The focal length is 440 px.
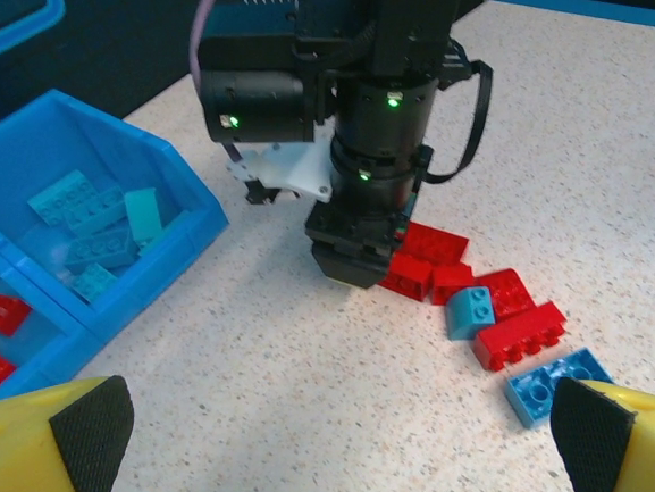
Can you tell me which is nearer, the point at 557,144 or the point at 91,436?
the point at 91,436

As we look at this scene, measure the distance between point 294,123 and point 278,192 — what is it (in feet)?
0.334

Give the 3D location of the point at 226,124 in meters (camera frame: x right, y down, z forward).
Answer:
(-0.053, -0.064, 0.233)

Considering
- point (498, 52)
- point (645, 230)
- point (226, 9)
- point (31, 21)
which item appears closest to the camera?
point (226, 9)

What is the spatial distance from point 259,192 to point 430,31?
7.16 inches

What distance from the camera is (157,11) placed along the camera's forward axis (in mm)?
606

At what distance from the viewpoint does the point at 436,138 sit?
1.658 feet

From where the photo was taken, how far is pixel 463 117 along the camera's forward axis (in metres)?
0.519

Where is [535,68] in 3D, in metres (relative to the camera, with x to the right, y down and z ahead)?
(0.268, -0.228, 0.558)

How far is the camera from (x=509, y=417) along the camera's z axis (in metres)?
0.311

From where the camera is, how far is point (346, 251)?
12.08 inches

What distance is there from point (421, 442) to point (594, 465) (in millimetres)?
254

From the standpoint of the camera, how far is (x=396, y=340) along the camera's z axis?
361 millimetres

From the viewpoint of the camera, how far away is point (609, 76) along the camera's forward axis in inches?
20.75

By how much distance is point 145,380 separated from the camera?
1.224 feet

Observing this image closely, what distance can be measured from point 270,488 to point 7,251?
259 mm

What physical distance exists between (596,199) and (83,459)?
1.511ft

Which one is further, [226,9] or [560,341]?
[560,341]

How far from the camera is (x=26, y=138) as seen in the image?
466 millimetres

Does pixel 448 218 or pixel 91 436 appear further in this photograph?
pixel 448 218

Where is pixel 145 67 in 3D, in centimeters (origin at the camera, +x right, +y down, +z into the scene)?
(-25.9, -25.4, 62.6)

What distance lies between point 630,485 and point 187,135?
589 millimetres

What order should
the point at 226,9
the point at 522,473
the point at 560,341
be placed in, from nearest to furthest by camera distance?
the point at 226,9 < the point at 522,473 < the point at 560,341
